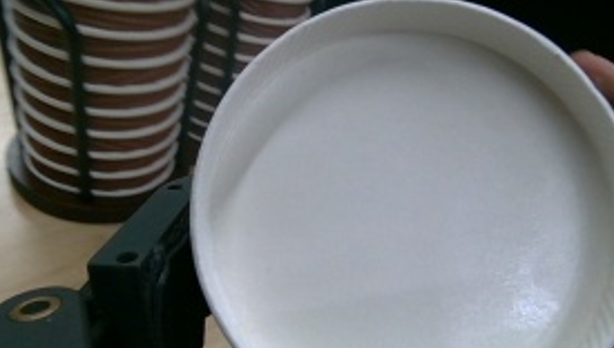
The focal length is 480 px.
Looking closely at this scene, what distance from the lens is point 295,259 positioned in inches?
3.39

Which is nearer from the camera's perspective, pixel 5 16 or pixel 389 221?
pixel 389 221

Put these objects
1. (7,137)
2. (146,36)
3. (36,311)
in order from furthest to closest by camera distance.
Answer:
(7,137) → (146,36) → (36,311)

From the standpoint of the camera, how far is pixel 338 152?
0.297ft

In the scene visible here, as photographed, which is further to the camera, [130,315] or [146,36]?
[146,36]

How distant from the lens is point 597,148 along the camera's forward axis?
3.26 inches

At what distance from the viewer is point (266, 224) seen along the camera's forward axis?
88 millimetres

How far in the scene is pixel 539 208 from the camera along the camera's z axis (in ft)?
0.279

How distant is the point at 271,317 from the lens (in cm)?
8.2

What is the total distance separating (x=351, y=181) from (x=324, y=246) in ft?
0.042

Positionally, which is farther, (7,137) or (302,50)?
(7,137)

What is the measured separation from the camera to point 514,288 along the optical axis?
8.2 centimetres

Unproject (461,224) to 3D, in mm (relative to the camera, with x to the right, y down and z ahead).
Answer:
(28, 9, 86)

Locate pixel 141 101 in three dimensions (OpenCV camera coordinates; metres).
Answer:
(-0.085, -0.037, 0.259)

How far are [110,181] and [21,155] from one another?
6.3 cm

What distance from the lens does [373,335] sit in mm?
82

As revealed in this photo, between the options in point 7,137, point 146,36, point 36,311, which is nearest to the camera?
point 36,311

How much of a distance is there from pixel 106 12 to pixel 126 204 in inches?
4.42

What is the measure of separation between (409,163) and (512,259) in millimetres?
25

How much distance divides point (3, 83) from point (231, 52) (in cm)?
18.8

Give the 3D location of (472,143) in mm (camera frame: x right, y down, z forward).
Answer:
(31, -6, 89)

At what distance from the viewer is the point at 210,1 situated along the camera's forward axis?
0.298 metres
